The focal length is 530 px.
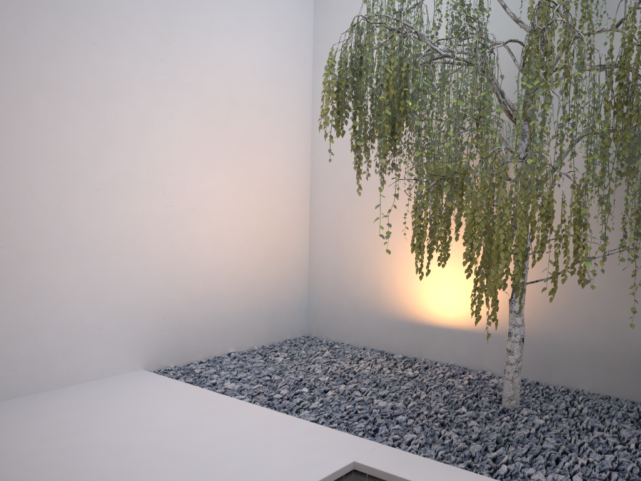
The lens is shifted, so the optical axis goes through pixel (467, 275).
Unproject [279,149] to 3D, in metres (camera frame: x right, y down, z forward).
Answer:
(-1.61, -1.06, 4.42)

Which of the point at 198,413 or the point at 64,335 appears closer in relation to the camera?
the point at 198,413

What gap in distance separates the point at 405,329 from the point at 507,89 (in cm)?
201

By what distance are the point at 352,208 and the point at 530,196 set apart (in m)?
2.81

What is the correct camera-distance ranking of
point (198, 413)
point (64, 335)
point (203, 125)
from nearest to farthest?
point (198, 413), point (64, 335), point (203, 125)

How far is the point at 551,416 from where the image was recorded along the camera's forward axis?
122 inches

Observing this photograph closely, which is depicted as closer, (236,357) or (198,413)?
(198,413)

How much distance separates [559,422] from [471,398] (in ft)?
2.11

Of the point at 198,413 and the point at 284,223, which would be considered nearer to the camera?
the point at 198,413

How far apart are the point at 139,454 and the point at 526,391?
2.23 meters

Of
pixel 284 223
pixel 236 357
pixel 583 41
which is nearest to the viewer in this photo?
pixel 583 41

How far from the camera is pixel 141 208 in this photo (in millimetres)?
3511

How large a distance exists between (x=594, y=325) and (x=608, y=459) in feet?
3.69

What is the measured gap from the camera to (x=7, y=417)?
275 centimetres

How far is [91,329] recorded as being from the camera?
3.33 metres

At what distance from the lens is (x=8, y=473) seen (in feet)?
7.19

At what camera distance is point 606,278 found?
3.47 metres

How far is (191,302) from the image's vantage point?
12.8 feet

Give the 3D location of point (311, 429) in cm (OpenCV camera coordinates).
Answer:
(-80, 80, 274)

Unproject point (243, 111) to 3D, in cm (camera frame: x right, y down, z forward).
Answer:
(-178, -128, 410)

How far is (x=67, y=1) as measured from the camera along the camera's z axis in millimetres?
3042

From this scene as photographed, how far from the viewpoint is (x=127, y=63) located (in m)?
3.35

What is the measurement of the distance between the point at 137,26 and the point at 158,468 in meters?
2.79
